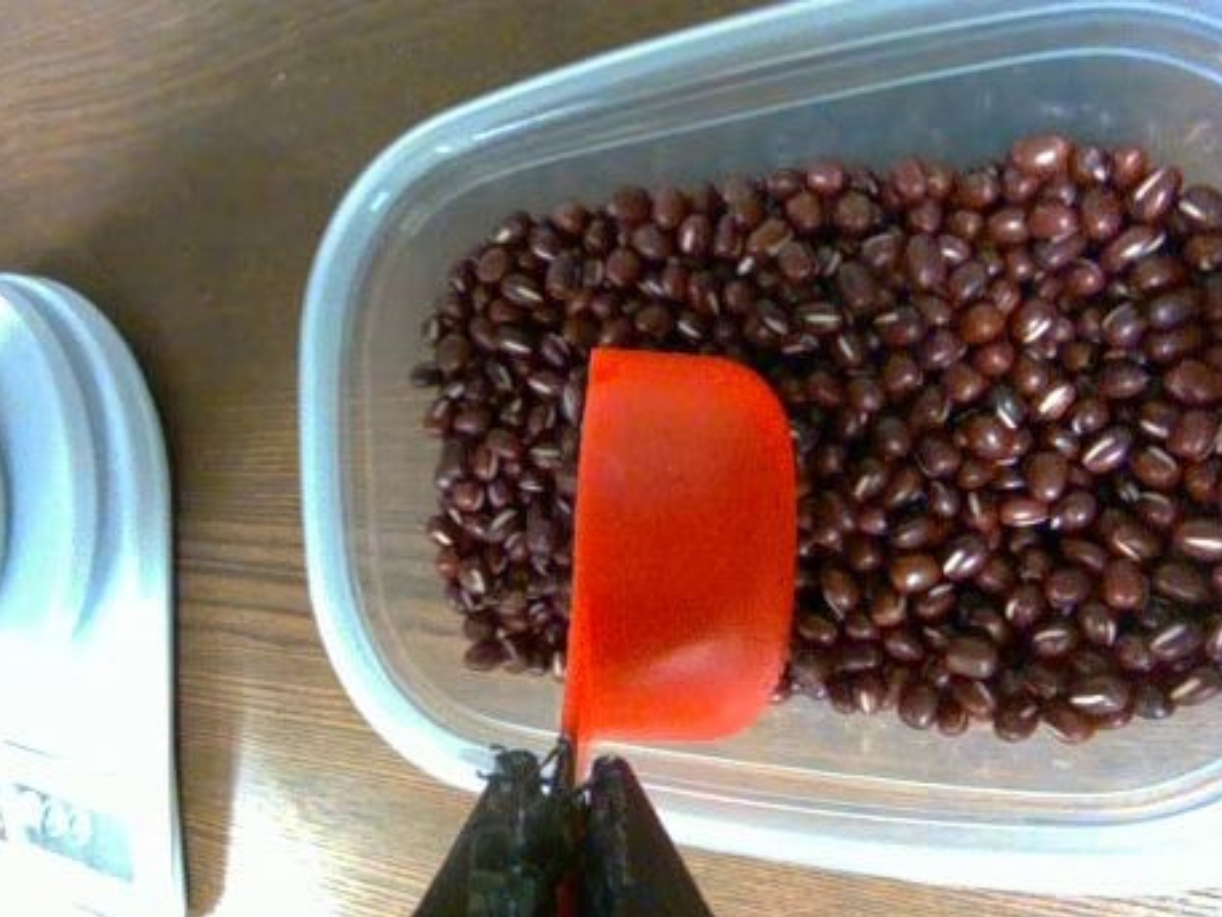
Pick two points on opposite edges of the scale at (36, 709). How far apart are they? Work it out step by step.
True size ≈ 21.4 cm
Edge pixels: (12, 276), (43, 892)
Size in pixels = √((43 - 12)² + (892 - 276)²) = 617 px
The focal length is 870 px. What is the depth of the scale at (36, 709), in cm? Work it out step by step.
Distance from the camera = focal length · true size / size in pixels = 870 · 21.4 / 617 = 30.2 cm
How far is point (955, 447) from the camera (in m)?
0.14
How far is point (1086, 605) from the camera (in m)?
0.13
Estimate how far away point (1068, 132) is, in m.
0.13
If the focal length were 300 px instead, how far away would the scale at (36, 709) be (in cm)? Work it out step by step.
Distance from the camera = focal length · true size / size in pixels = 300 · 21.4 / 617 = 10.4 cm
